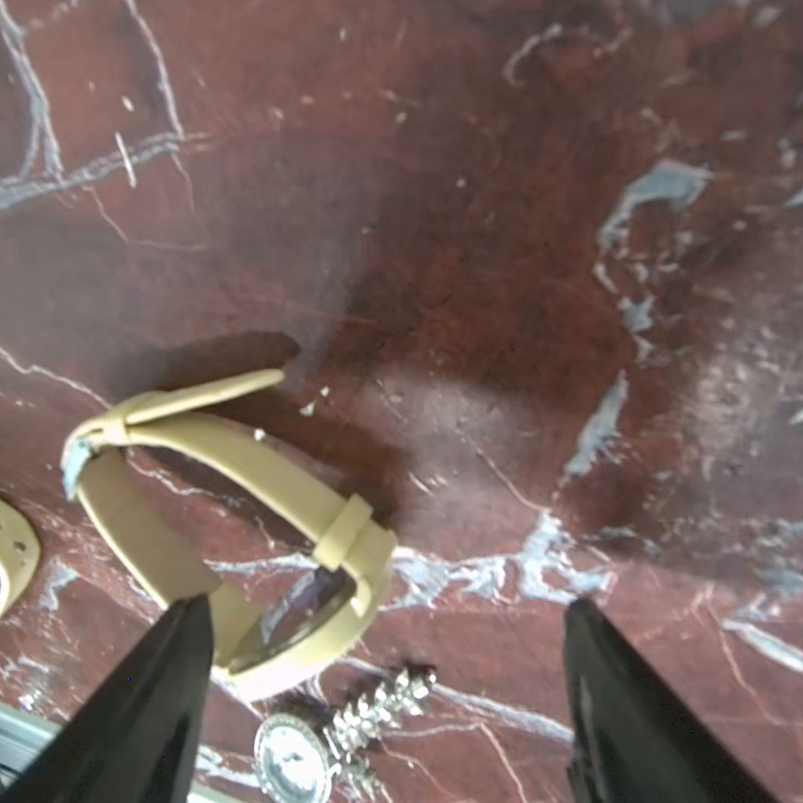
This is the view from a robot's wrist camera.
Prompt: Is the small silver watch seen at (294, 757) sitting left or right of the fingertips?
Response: Left.

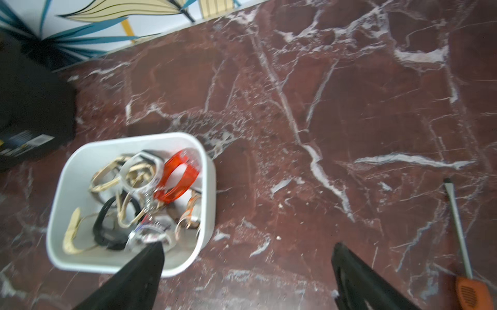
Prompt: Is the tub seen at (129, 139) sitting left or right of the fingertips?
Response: Left.

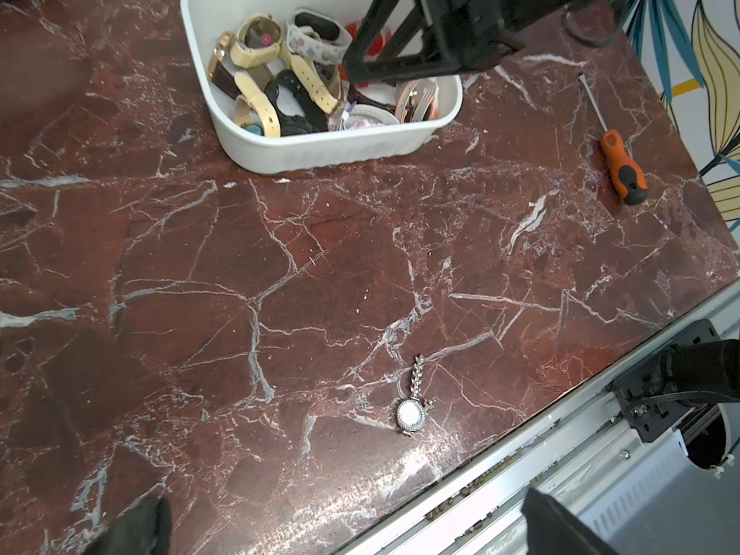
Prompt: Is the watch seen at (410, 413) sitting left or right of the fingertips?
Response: Right.

